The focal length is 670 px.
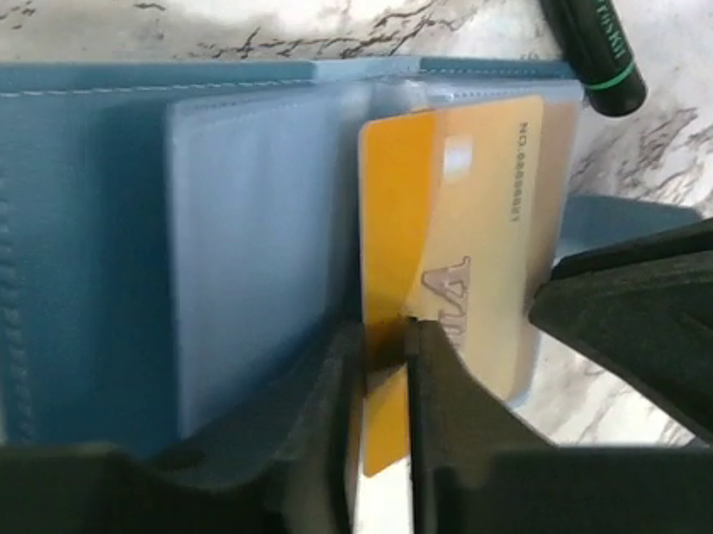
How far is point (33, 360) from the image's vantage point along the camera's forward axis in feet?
0.36

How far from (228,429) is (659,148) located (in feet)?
0.68

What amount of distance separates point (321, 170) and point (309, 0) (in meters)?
0.04

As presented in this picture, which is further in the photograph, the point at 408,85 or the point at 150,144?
the point at 408,85

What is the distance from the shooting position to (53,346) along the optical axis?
0.367 ft

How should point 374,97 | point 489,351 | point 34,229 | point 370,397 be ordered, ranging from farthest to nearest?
point 489,351 > point 370,397 > point 374,97 > point 34,229

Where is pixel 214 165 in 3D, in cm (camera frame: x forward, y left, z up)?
(10.4, 2.1, 1.6)

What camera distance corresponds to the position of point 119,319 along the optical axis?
4.46 inches

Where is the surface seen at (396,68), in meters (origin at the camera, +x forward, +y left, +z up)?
(0.151, -0.009, 0.045)

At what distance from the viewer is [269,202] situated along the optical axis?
0.375ft

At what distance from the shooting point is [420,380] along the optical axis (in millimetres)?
105

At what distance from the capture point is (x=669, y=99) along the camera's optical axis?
0.23 metres

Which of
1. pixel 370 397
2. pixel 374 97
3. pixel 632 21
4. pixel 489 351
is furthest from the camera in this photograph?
pixel 632 21

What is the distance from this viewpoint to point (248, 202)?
111mm

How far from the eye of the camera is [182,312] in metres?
0.11

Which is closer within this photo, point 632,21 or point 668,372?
point 668,372

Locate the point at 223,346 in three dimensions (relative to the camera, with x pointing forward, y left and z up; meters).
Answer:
(0.116, 0.022, -0.014)

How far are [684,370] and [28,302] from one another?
142 millimetres

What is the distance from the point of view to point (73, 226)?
0.350 feet

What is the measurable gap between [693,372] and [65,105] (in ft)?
0.48

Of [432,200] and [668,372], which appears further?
[668,372]

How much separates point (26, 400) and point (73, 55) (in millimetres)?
57

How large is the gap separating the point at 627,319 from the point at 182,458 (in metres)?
0.12
